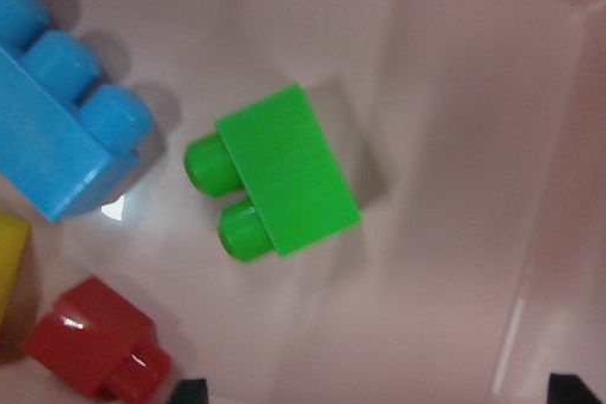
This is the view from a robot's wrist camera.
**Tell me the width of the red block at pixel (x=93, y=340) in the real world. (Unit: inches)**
~2.2 inches.

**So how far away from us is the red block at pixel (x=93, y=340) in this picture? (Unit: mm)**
~238 millimeters.

